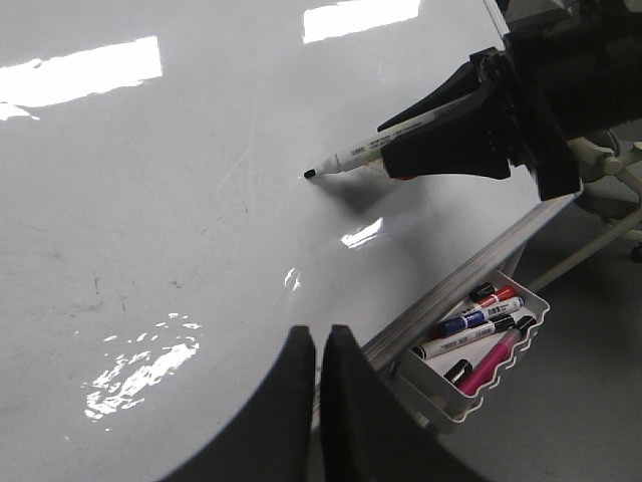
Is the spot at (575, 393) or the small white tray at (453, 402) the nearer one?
small white tray at (453, 402)

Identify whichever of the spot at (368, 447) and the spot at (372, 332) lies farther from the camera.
spot at (372, 332)

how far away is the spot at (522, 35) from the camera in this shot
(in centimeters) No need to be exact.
26

